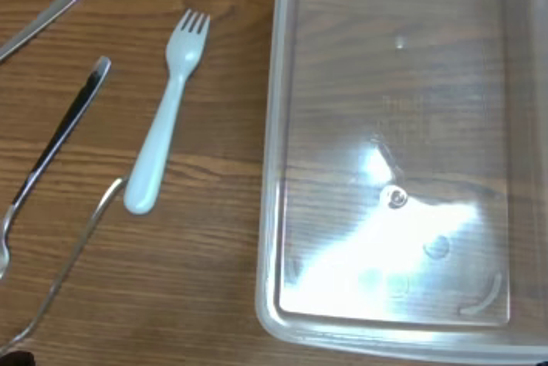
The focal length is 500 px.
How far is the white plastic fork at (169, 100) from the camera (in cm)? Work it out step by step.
Physical size ≈ 16.0 cm
Endpoints: (135, 214), (196, 11)
Apparent size = sqrt((196 - 135)^2 + (214 - 11)^2) = 212 px
Depth = focal length * physical size / apparent size = 500 * 16.0 / 212 = 37.7 cm
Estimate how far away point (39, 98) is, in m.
0.360
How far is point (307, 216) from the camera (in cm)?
34.9
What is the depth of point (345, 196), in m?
0.353
